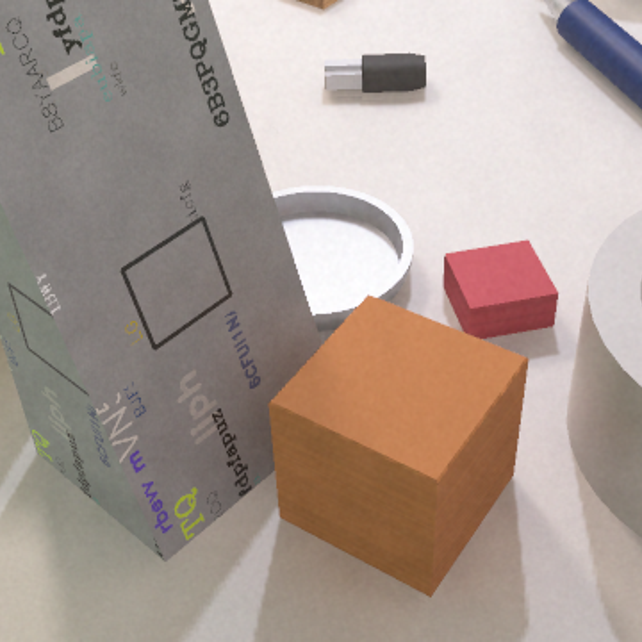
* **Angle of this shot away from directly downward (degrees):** 47°
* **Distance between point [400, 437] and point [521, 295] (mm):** 98 mm
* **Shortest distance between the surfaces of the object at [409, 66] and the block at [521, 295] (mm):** 113 mm
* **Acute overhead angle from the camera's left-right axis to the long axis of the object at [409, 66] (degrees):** 0°
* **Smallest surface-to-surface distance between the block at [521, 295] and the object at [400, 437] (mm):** 40 mm
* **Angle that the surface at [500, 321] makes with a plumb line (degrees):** 0°
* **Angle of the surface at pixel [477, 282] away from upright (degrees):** 90°
